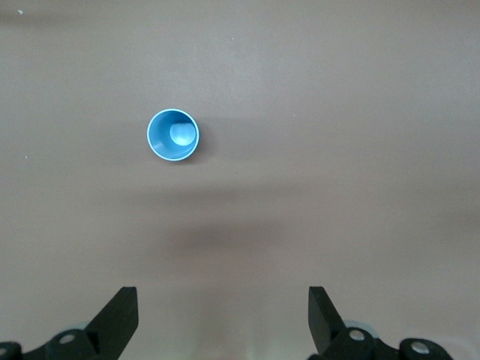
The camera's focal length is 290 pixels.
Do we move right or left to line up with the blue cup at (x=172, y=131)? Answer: Left.
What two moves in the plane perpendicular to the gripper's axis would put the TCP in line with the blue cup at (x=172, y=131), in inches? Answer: 4.7 inches to the left; 4.9 inches up.
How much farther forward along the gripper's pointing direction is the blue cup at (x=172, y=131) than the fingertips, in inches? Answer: 15.2 inches.
